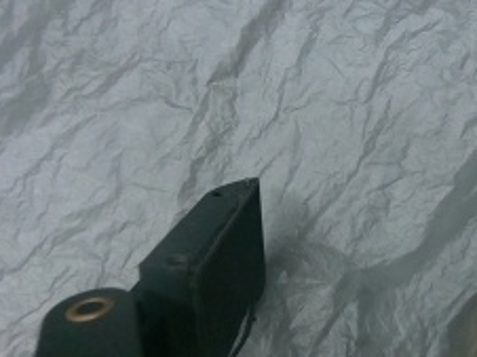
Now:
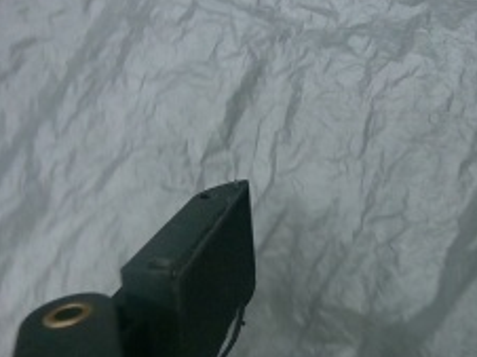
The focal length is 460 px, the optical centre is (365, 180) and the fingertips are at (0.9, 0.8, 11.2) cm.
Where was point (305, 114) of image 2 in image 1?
[319, 55]
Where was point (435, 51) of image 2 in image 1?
[458, 9]
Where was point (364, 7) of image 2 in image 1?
out of view
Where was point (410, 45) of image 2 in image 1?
[434, 0]
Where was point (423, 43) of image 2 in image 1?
out of view
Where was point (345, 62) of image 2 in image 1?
[365, 9]
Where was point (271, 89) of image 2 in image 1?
[288, 25]
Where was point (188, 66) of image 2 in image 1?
out of view
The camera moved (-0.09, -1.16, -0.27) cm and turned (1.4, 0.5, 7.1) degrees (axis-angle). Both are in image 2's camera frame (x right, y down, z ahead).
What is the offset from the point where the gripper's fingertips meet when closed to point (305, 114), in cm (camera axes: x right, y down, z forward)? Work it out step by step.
In image 1: (319, 55)
Lens distortion: small
Corrected for the turn = (319, 55) rotated by (-1.4, -0.5, -7.1) degrees = (301, 74)
Disparity in y = 74 - 114 = -40 px
Pixels from centre = 74 - 180 = -106 px
Depth = (focal length · move down - pixels from centre · move ahead) / disparity = (460 · (-1.16) - (-106) · (-0.27)) / (-40) = (-533.6 - 28.62) / (-40) = -562.22 / (-40) = 14.1 cm
Right of the camera = (x - centre x) · depth / focal length = (305 - 365) · 14.1 / 460 = -1.8 cm
Down from the camera = (y - centre y) · depth / focal length = (114 - 180) · 14.1 / 460 = -2.0 cm
Offset = (right, down, depth) - fingertips = (-1.8, -2.0, 14.1) - (0.9, 0.8, 11.2) = (-2.7, -2.8, 2.9) cm
Between the fingers? no
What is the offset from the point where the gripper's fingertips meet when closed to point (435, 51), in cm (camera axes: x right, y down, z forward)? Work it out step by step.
In image 1: (458, 9)
Lens distortion: small
Corrected for the turn = (458, 9) rotated by (-1.4, -0.5, -7.1) degrees = (432, 12)
Disparity in y = 12 - 51 = -39 px
Pixels from centre = 12 - 180 = -168 px
Depth = (focal length · move down - pixels from centre · move ahead) / disparity = (460 · (-1.16) - (-168) · (-0.27)) / (-39) = (-533.6 - 45.36) / (-39) = -578.96 / (-39) = 14.8 cm
Right of the camera = (x - centre x) · depth / focal length = (435 - 365) · 14.8 / 460 = 2.3 cm
Down from the camera = (y - centre y) · depth / focal length = (51 - 180) · 14.8 / 460 = -4.2 cm
Offset = (right, down, depth) - fingertips = (2.3, -4.2, 14.8) - (0.9, 0.8, 11.2) = (1.4, -5.0, 3.6) cm
Between the fingers? no
